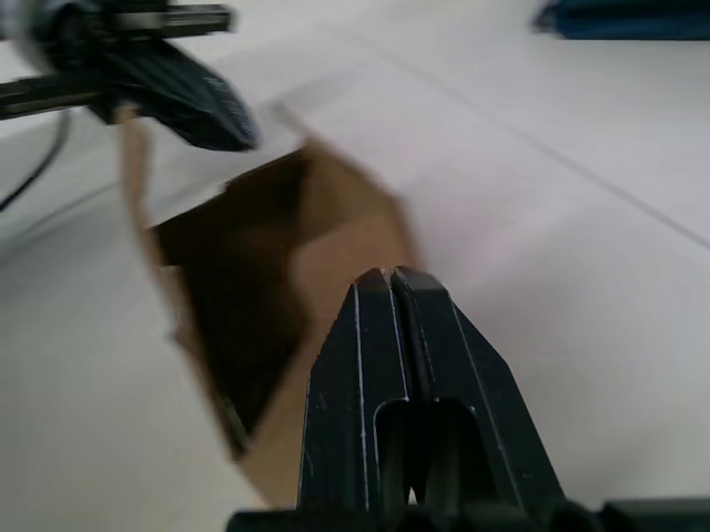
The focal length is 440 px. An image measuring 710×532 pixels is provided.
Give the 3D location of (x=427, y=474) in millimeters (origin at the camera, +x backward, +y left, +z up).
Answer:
(-62, -10, -31)

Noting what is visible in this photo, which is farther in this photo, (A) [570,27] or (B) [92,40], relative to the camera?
(A) [570,27]

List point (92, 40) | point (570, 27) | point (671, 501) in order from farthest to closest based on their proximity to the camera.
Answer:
point (570, 27), point (92, 40), point (671, 501)

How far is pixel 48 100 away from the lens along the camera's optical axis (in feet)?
0.605

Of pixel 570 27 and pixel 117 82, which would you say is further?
pixel 570 27

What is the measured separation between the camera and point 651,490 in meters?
0.141

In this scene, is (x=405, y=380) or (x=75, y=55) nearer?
(x=405, y=380)

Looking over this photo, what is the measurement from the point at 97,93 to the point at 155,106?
0.030 metres

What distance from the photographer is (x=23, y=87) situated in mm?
179

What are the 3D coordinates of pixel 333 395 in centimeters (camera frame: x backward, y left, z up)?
(-6.1, 0.3, -1.8)

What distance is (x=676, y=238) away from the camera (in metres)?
0.209

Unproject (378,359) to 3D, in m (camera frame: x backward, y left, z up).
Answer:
(-0.065, -0.003, -0.014)

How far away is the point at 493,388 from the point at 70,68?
221 mm

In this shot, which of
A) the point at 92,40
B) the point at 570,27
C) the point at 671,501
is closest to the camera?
the point at 671,501

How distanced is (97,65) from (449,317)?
0.659 ft

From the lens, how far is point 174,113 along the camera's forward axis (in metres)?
0.189

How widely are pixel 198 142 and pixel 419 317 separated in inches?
6.36

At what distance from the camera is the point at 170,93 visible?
0.609 feet

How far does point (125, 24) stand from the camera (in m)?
0.188

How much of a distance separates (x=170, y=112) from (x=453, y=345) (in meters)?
0.175

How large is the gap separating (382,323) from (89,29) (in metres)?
0.199

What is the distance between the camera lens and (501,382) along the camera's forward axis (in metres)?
0.062

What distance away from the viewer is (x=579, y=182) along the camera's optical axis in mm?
245
